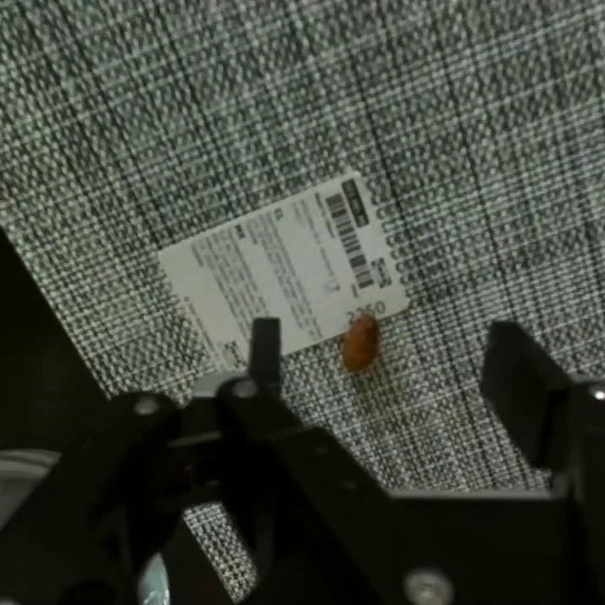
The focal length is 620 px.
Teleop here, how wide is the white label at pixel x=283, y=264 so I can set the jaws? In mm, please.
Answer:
Looks like 63 mm.
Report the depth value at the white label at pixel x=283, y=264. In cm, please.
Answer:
I'd estimate 17.8 cm.
